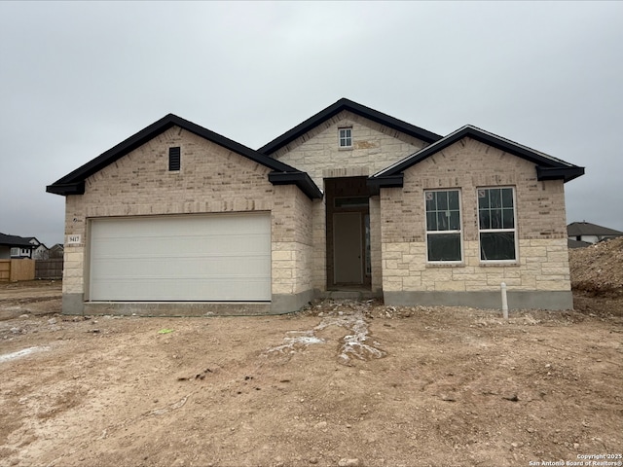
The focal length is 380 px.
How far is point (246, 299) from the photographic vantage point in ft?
32.7

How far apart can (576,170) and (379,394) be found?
8.12 m

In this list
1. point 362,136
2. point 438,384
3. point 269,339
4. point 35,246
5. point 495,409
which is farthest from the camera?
point 35,246

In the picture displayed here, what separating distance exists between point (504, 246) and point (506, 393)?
6.10 metres

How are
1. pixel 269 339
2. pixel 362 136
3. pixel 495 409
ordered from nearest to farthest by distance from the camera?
pixel 495 409, pixel 269 339, pixel 362 136

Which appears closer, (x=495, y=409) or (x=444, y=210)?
(x=495, y=409)

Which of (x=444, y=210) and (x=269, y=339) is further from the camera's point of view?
(x=444, y=210)

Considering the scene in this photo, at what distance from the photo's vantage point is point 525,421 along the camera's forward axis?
146 inches

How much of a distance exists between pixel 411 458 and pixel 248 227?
303 inches

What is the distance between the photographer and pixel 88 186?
1067 centimetres

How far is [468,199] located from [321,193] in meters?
4.48

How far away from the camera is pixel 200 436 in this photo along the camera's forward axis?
141 inches

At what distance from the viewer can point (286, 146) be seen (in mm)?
13070

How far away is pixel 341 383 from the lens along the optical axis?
4.73m

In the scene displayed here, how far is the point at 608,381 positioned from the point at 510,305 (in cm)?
495

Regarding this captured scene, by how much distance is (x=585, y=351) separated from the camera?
5.91 m

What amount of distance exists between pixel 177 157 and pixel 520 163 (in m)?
8.97

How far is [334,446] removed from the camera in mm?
3340

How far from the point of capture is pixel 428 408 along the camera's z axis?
4055 millimetres

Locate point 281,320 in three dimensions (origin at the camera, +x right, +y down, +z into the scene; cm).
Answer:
(-70, 206, 900)

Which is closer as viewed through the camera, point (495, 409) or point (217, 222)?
point (495, 409)

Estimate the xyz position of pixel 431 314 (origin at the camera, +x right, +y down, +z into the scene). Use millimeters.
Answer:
(2837, 1918, 8992)

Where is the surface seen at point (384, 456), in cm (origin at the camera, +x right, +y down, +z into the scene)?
(60, 186, 317)
